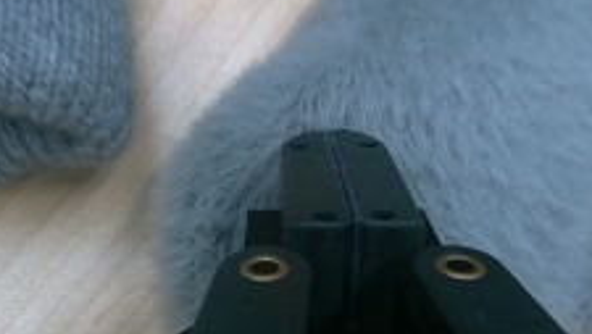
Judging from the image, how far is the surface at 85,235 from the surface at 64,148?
From the surface at 85,235 to the surface at 64,148 it is 2.2 cm.

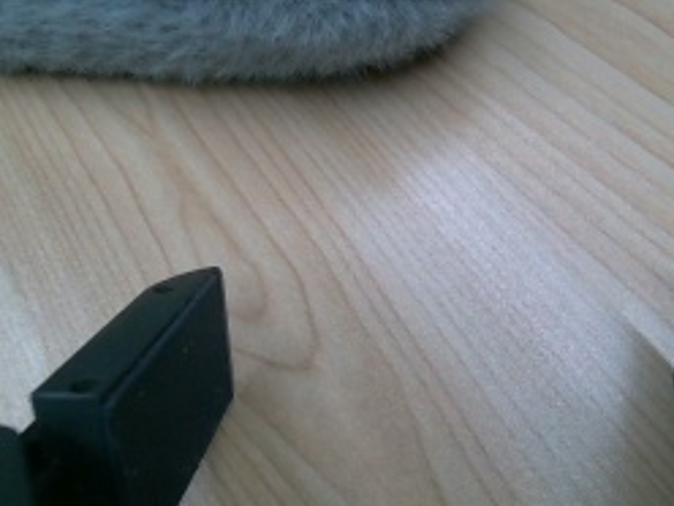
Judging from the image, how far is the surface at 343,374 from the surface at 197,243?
From the surface at 343,374 to the surface at 197,243 it is 4.0 cm.

